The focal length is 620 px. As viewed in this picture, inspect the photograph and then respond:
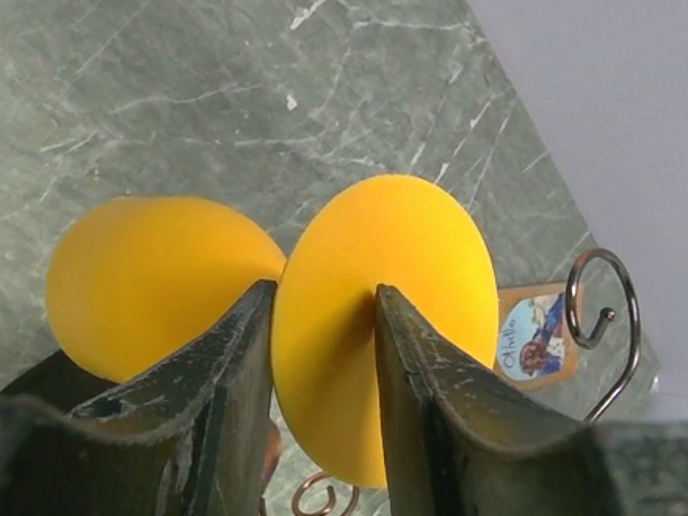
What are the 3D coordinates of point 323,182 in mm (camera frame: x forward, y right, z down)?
(556, -19, -69)

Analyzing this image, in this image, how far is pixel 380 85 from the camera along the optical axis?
59.6 cm

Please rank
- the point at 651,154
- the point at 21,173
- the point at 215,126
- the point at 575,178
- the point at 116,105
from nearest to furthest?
the point at 21,173 → the point at 116,105 → the point at 215,126 → the point at 651,154 → the point at 575,178

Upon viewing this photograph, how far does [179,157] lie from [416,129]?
0.875ft

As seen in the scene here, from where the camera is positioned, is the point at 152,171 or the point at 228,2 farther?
the point at 228,2

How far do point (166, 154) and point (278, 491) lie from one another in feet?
0.987

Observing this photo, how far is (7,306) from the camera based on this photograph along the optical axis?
39.2 cm

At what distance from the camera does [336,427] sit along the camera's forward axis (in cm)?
14.4

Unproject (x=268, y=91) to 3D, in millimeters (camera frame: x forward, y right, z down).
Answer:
(514, -64, -141)

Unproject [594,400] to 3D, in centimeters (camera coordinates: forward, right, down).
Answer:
(89.2, 35.8, 20.3)

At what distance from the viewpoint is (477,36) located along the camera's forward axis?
68.9 cm

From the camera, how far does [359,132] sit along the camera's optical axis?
1.905ft

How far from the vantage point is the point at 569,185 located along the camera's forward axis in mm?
822

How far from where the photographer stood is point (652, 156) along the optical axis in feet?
2.301

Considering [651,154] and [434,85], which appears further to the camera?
[651,154]

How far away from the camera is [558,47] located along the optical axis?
659 millimetres

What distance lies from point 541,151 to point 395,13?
0.289 metres

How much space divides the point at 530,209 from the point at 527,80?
6.23 inches

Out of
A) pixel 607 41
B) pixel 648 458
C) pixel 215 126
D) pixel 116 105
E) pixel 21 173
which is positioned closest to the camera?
pixel 648 458

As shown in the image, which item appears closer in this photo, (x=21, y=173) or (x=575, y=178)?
(x=21, y=173)

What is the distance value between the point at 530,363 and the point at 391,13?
1.479 feet

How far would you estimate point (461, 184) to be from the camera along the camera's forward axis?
681mm

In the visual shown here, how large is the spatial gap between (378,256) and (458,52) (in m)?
0.583
